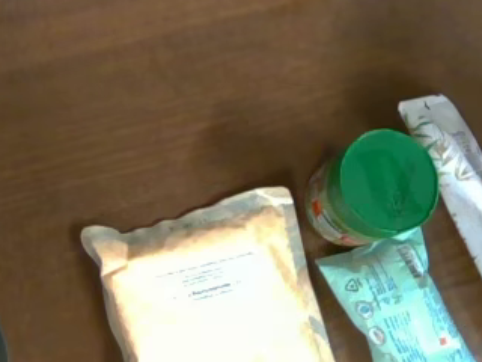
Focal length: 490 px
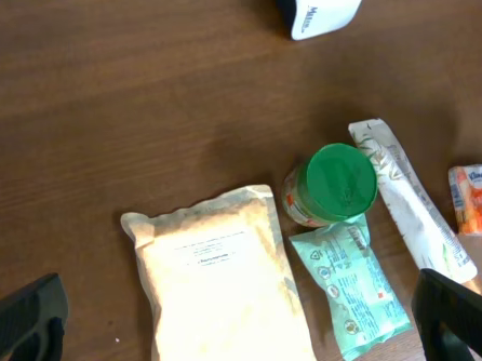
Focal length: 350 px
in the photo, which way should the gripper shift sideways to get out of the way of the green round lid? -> left
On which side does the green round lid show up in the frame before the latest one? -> right
